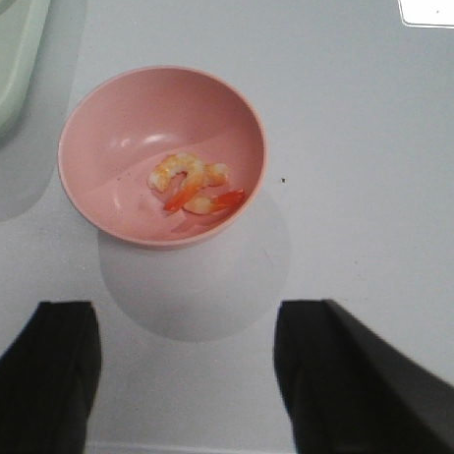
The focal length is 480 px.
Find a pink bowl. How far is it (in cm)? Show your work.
Pixel: (149, 114)
Opposite edges: (94, 223), (231, 87)
Span in pixels = sqrt((231 - 94)**2 + (223 - 87)**2) = 193 px
Actual span ~ 13.1 cm
Depth = focal length * actual span / span in pixels = 480 * 13.1 / 193 = 32.6 cm
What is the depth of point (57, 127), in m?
0.391
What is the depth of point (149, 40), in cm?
42.9
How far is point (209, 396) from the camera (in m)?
0.303
